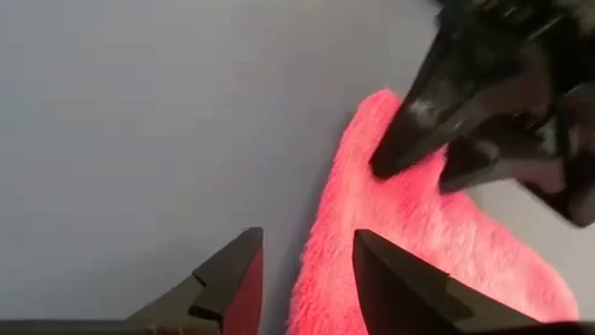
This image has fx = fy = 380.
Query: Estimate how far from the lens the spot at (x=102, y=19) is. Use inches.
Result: 5.4
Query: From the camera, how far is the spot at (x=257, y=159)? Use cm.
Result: 15.6
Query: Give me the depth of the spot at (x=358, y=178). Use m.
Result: 0.187
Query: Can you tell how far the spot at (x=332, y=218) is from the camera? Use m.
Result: 0.167
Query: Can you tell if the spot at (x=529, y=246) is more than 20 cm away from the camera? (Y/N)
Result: Y
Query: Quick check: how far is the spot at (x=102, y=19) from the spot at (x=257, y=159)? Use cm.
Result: 7.8
